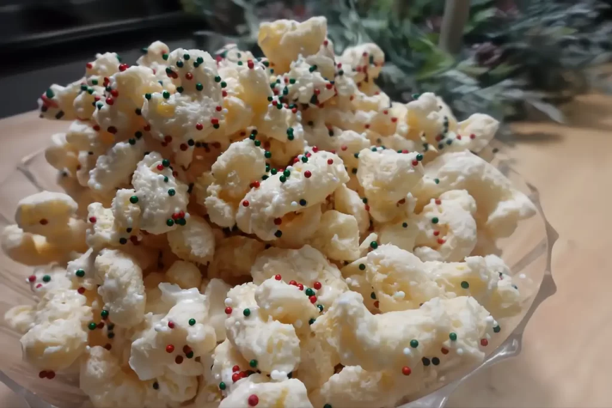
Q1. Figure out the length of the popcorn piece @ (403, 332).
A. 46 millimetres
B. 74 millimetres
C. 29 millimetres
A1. A. 46 millimetres

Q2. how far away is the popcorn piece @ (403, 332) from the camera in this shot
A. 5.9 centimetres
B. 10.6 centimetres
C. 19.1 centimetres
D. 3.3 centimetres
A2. C. 19.1 centimetres

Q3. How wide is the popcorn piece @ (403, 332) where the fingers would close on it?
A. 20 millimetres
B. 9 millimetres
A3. A. 20 millimetres

